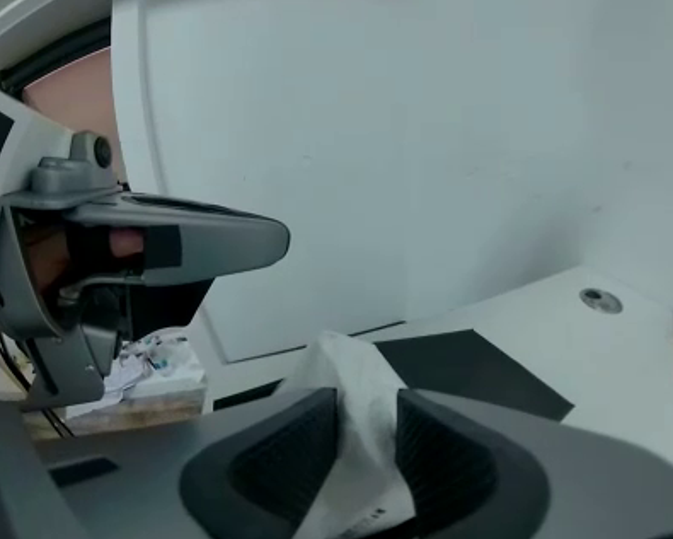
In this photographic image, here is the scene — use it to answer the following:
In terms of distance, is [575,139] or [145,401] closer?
[575,139]

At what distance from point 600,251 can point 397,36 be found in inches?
35.94

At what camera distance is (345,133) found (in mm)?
815

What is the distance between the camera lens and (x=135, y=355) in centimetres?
111.0

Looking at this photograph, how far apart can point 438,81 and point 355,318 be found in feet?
3.113

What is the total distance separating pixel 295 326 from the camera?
1.099 metres

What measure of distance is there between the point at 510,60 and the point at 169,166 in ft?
3.238

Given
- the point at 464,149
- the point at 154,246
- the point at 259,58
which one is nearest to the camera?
the point at 154,246

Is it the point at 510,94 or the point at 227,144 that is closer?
the point at 510,94

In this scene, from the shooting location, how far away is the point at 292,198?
87.7 centimetres

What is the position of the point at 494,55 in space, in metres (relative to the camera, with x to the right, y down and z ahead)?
(0.324, -0.460, 0.388)

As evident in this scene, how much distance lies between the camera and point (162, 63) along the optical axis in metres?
0.619

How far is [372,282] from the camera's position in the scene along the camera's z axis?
107.0 cm

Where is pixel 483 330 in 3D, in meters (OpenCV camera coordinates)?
(0.165, 0.070, 0.261)

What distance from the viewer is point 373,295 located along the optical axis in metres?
1.103

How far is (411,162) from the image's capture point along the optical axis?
2.840 ft

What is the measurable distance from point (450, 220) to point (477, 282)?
7.94 inches
